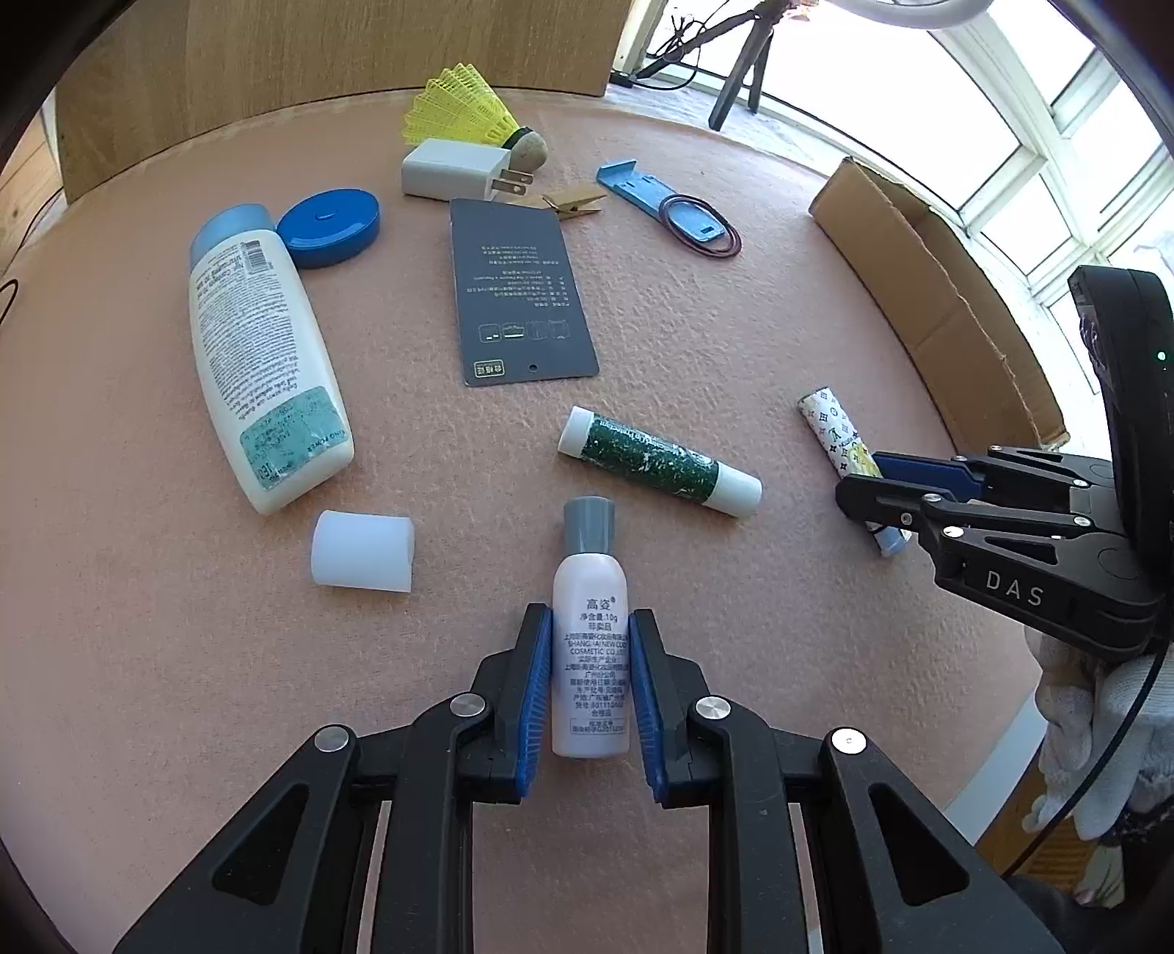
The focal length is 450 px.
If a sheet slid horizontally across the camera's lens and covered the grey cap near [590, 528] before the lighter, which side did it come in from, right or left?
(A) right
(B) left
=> B
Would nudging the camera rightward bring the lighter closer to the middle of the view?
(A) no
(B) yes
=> B
